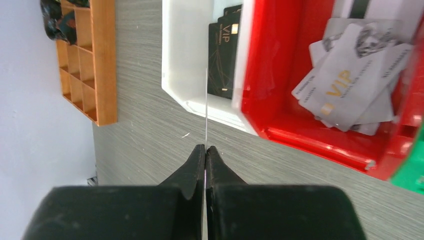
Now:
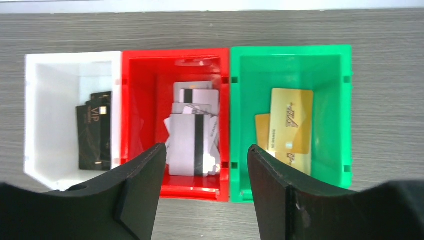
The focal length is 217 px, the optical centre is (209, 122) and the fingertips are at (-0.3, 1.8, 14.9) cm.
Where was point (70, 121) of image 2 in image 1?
[202, 40]
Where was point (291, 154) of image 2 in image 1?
out of view
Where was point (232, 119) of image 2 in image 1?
out of view
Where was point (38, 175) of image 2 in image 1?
[171, 93]
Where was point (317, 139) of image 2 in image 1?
out of view
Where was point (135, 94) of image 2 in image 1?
[274, 7]
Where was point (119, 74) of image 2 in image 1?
out of view
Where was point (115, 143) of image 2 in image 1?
[239, 71]
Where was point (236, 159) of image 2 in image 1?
out of view
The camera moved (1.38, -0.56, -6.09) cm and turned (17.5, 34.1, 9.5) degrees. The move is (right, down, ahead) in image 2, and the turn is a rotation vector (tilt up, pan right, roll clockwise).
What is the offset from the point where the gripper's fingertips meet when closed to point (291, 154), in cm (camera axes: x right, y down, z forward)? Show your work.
In image 1: out of view, so can't triangulate
Depth ≈ 28.7 cm
Right of the camera ≈ 11.0 cm
Down from the camera ≈ 4.2 cm
Offset = (right, down, depth) - fingertips = (11.0, 4.2, 28.7) - (-0.3, 1.8, 14.9) = (11.3, 2.4, 13.8) cm
If I closed now, would that point be between the fingertips? no
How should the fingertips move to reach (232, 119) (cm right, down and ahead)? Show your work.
In image 1: out of view, so can't triangulate
Depth ≈ 22.4 cm
Right of the camera = (x - centre x) * depth / focal length = (232 - 209) * 22.4 / 217 = 2.4 cm
Down from the camera = (y - centre y) * depth / focal length = (119 - 122) * 22.4 / 217 = -0.3 cm
Offset = (right, down, depth) - fingertips = (2.4, -0.3, 22.4) - (-0.3, 1.8, 14.9) = (2.7, -2.1, 7.5) cm
If I closed now, would that point be between the fingertips? no
